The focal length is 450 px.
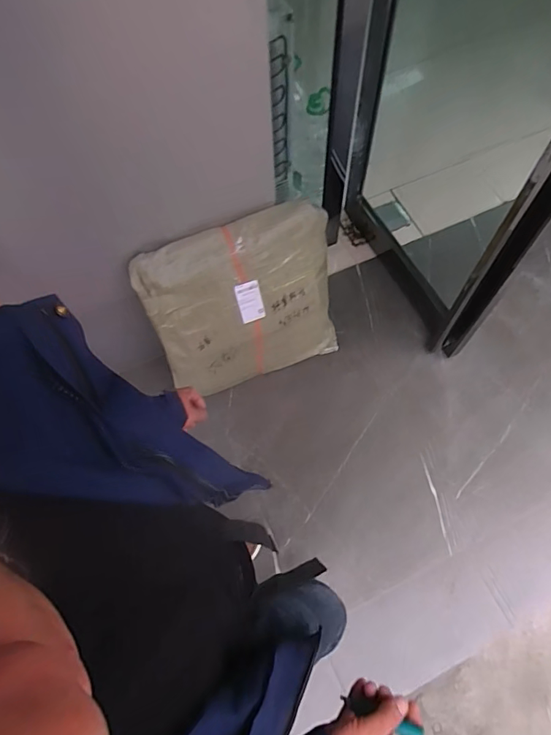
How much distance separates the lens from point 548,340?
1687mm

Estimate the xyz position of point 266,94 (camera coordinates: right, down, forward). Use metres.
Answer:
(-0.021, -0.635, 1.061)

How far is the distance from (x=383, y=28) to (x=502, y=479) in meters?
1.57

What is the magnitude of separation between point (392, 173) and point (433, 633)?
1783mm

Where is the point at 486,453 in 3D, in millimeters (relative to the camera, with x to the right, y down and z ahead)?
(751, 305, 1557)

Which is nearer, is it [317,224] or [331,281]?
[317,224]

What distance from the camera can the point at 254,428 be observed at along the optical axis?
1707 millimetres

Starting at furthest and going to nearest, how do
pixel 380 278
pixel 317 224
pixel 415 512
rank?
pixel 380 278, pixel 415 512, pixel 317 224

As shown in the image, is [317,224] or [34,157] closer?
[34,157]

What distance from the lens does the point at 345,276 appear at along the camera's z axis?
1884 mm

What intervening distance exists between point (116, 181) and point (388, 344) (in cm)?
109.6

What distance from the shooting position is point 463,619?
1.45 meters

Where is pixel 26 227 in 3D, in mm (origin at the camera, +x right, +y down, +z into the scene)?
(-664, -371, 1216)

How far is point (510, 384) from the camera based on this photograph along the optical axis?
1.63 m

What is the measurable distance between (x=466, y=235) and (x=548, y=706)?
1740mm

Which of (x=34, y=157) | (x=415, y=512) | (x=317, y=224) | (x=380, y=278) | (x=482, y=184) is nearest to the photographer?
(x=34, y=157)

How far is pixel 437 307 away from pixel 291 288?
70.1 cm

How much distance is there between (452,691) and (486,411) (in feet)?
3.14

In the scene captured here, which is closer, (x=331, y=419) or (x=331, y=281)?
(x=331, y=419)

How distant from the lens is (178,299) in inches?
52.54

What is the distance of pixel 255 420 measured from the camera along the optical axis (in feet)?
5.66

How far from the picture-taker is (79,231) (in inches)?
49.89

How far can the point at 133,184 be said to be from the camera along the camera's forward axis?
3.963 feet
